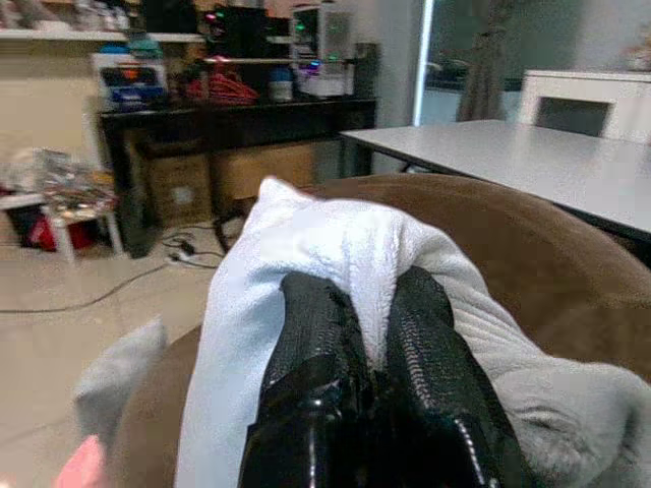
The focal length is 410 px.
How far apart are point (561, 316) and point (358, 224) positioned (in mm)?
509

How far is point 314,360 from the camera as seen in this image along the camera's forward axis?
6.2 centimetres

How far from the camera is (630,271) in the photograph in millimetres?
514

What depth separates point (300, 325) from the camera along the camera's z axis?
0.07 metres

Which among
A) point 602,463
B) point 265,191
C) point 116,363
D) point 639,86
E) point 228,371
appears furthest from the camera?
point 639,86

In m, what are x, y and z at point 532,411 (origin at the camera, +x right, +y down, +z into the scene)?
(0.034, 0.028, 0.066)

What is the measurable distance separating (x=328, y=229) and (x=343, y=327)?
3.2cm

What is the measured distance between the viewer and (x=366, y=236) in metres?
0.09

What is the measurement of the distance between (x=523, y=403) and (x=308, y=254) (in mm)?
50

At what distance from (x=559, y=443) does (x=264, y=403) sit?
0.05m

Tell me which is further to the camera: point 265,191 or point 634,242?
point 634,242

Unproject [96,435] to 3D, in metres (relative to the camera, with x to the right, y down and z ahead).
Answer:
(-0.431, 0.376, 0.779)

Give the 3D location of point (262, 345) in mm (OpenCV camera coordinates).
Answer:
(-15, 26, 101)

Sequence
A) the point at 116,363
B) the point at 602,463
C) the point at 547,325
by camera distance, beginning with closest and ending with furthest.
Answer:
the point at 602,463 < the point at 547,325 < the point at 116,363

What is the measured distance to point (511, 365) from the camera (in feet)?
0.26

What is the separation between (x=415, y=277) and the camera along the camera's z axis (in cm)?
8.4

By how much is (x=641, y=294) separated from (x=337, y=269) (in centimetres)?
54.5

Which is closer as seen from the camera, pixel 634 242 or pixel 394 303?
pixel 394 303

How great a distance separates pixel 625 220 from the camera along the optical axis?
2.073 feet

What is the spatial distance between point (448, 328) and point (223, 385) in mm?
67

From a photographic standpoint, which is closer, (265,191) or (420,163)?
(265,191)

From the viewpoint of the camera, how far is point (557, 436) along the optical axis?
2.48 inches

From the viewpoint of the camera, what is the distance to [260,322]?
10.0cm
